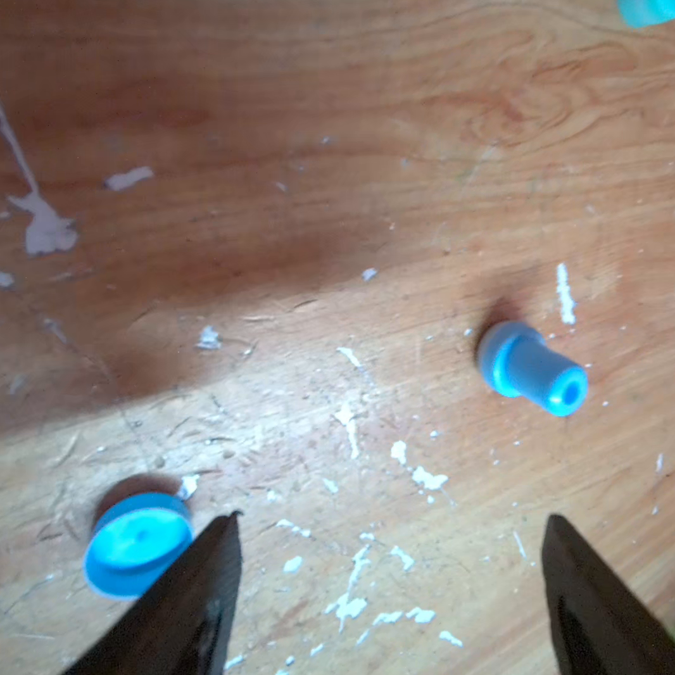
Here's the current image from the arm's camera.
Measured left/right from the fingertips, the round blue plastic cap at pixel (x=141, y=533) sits 3 in to the left.
